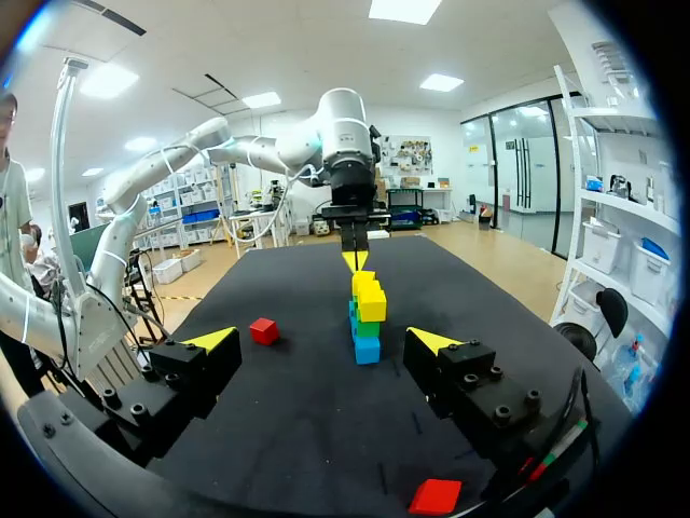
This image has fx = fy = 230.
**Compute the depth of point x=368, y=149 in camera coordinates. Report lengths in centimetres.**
Roughly 37.5 centimetres from the viewpoint.

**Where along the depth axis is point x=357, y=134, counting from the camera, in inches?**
It's about 14.6 inches away.

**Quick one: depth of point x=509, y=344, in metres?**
The camera is 0.239 metres from point x=509, y=344.

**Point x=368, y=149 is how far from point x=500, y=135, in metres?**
Around 4.502 metres, point to point.

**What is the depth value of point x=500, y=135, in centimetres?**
It's roughly 294.2 centimetres from the lens.

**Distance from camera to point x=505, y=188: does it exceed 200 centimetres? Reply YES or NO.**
YES.

